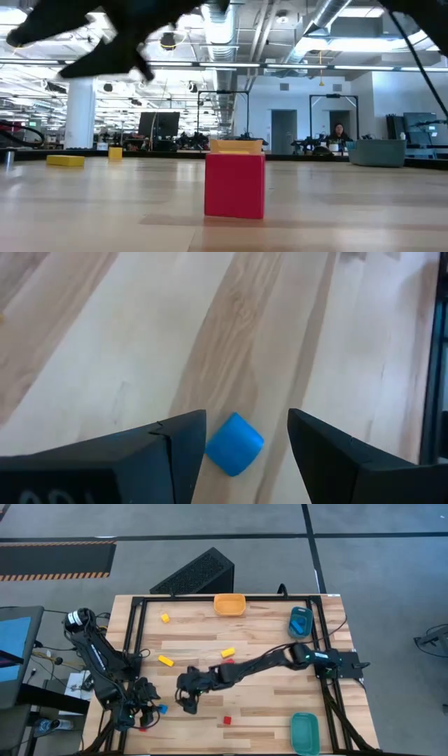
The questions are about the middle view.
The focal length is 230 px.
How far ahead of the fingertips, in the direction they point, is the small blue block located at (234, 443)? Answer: 3.7 centimeters
